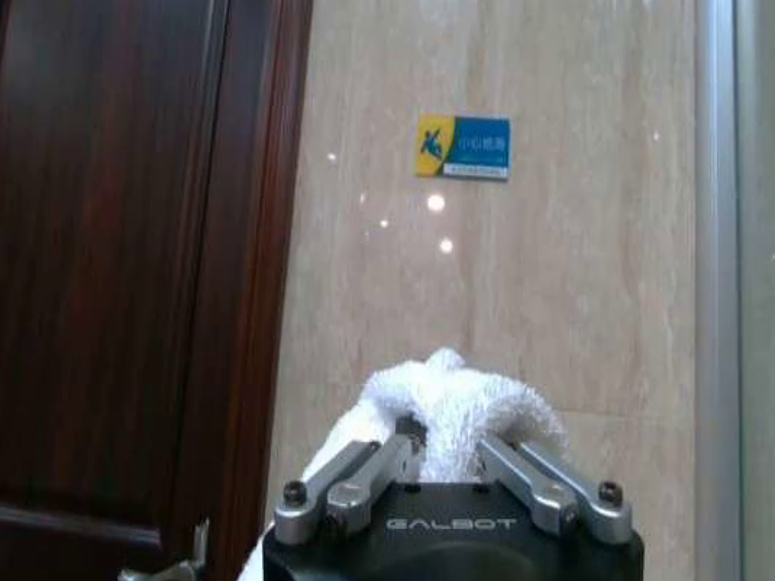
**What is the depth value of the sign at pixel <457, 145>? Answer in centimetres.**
62.3 cm

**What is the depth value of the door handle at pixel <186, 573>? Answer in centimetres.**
70.2 cm

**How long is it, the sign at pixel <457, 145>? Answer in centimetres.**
12.2 cm

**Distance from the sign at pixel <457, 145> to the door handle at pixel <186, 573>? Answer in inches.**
24.2 in

